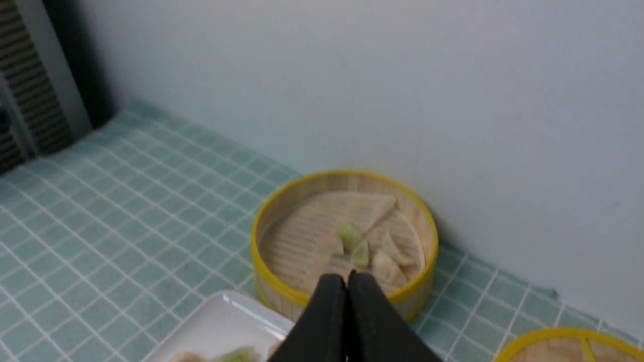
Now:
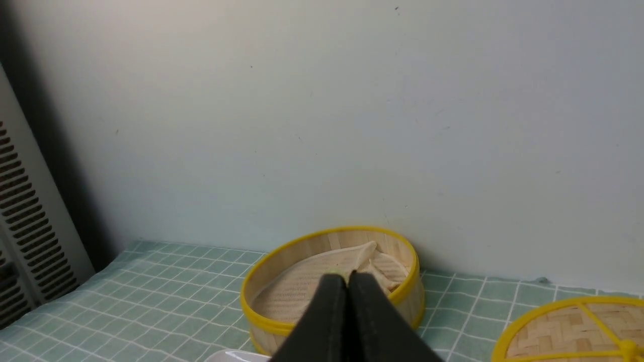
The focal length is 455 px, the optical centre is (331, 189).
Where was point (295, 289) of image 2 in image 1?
[305, 234]
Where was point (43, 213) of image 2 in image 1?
[40, 57]
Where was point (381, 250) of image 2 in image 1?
[399, 208]
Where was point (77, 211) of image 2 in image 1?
[75, 51]
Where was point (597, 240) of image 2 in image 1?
[624, 281]
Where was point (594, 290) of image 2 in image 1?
[598, 320]
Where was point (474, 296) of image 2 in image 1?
[480, 291]
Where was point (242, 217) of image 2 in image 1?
[260, 125]
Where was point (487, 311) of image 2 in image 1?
[490, 313]
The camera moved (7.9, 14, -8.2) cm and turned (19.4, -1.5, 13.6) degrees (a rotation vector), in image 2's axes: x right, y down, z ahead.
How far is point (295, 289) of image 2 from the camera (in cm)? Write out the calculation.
Match in image 1: (305, 234)
Lens distortion: small
With the camera's turn undone = (305, 234) rotated by (-19.4, 1.5, -13.6) degrees = (347, 404)
Parallax in y = 404 - 289 = 115 px
Pixels from centre = 404 - 189 = 215 px
Depth = (focal length · move down - pixels from centre · move ahead) / parallax = (455 · 14 - 215 · (-8.2)) / 115 = (6370 - (-1763)) / 115 = 8133 / 115 = 70.7 cm
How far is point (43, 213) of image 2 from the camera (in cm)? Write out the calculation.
Match in image 1: (40, 57)
Lens distortion: small
With the camera's turn undone = (40, 57) rotated by (-19.4, 1.5, -13.6) degrees = (56, 282)
Parallax in y = 282 - 213 = 69 px
Pixels from centre = 282 - 189 = 93 px
Depth = (focal length · move down - pixels from centre · move ahead) / parallax = (455 · 14 - 93 · (-8.2)) / 69 = (6370 - (-762.6)) / 69 = 7132.6 / 69 = 103.4 cm
